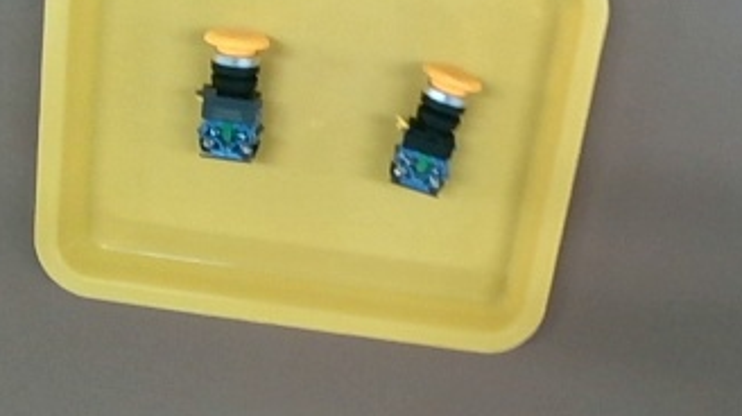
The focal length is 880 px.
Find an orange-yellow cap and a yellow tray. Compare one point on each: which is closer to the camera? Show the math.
Orange-yellow cap: at (234, 44), depth ≈ 53.3 cm
Yellow tray: at (304, 238), depth ≈ 59.1 cm
Comparison: 53.3 < 59.1
Closer: orange-yellow cap
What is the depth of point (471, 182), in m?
0.58
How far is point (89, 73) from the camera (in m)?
0.55
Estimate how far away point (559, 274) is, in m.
0.60
